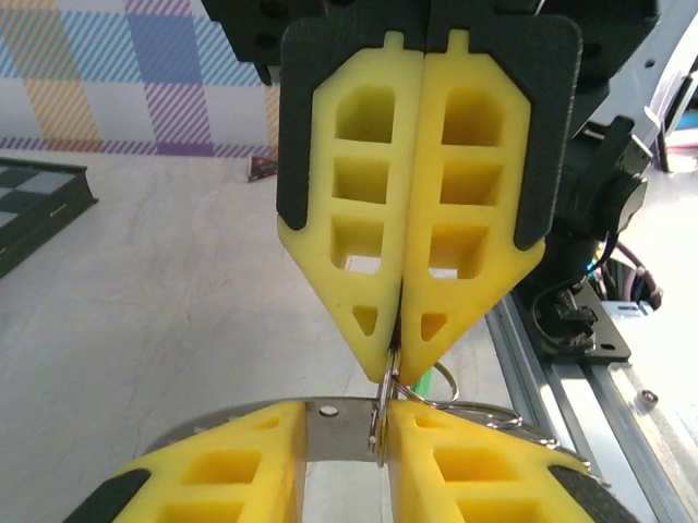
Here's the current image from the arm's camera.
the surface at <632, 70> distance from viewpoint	274 mm.
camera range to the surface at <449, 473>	73 mm.
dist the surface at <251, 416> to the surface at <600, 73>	120 mm.
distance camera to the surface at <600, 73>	111 mm.
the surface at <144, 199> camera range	497 mm.
